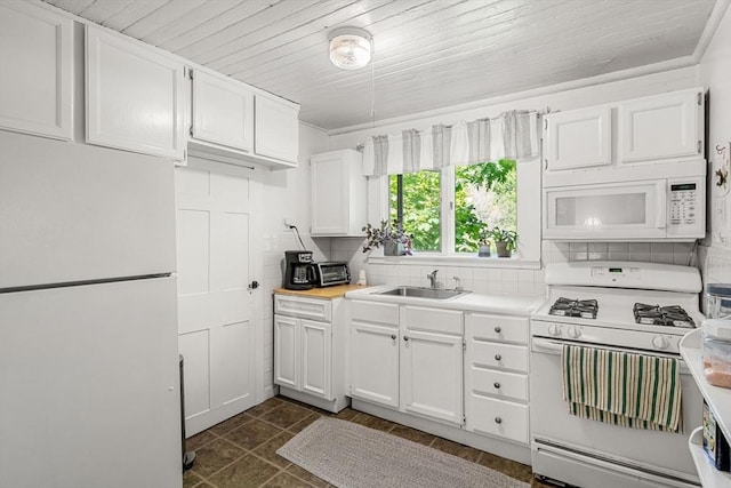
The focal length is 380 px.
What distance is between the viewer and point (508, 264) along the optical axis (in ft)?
9.62

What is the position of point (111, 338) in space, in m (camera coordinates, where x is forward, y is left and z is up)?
(1.53, 1.03, -0.38)

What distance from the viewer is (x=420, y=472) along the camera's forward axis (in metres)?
2.23

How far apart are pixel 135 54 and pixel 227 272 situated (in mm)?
1537

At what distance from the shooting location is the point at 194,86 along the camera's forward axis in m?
2.40

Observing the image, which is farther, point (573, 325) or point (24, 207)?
point (573, 325)

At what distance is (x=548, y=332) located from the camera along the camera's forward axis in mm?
2080

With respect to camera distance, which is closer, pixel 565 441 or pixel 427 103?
pixel 565 441

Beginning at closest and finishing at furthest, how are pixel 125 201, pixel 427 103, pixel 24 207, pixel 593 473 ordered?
1. pixel 24 207
2. pixel 125 201
3. pixel 593 473
4. pixel 427 103

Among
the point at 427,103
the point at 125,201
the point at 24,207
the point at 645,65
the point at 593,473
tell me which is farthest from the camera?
the point at 427,103

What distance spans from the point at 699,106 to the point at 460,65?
1.31m

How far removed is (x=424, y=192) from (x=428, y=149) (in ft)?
1.30

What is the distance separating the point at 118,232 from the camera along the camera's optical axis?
157 cm

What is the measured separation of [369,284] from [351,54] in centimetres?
212

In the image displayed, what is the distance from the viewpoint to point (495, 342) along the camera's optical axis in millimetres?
2387

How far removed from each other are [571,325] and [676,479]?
0.82 meters

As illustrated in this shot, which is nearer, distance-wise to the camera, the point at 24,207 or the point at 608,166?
the point at 24,207

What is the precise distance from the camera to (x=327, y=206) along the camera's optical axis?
11.7 feet

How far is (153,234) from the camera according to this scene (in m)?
1.68

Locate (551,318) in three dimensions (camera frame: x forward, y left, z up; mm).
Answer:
(2090, -1024, -410)

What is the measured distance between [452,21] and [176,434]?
2.42 metres

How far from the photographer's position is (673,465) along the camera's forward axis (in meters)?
1.82

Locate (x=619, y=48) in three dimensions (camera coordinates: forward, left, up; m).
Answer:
(2.22, -1.49, 1.14)
